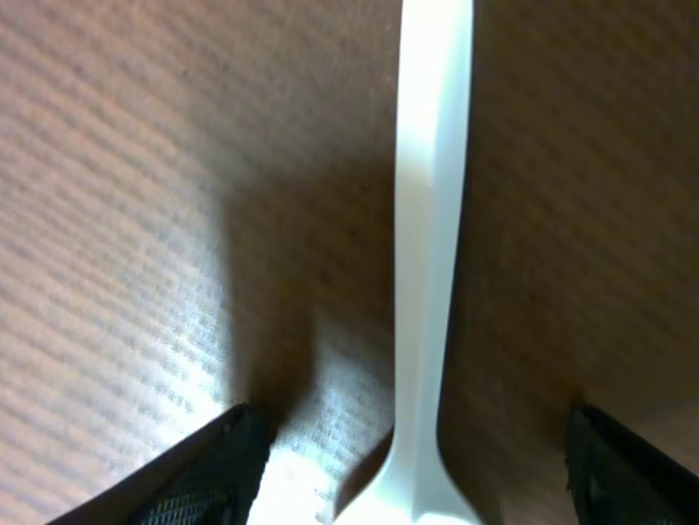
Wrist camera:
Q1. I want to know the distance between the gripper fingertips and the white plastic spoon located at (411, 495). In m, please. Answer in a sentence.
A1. Right now, the white plastic spoon located at (411, 495) is 0.013 m from the gripper tips.

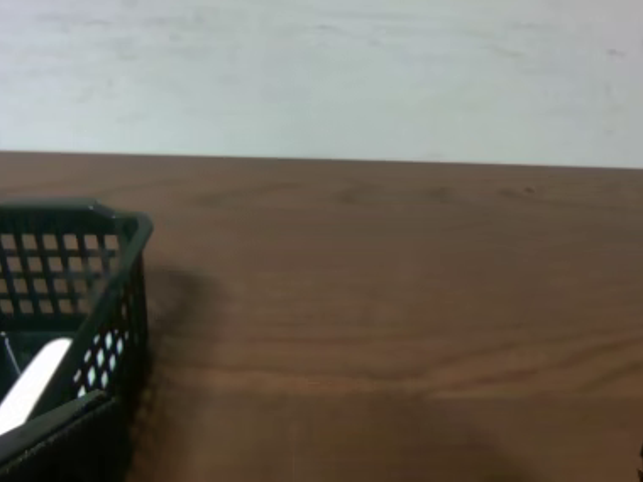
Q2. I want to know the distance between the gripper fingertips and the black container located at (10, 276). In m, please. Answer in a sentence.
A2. Right now, the black container located at (10, 276) is 0.336 m from the gripper tips.

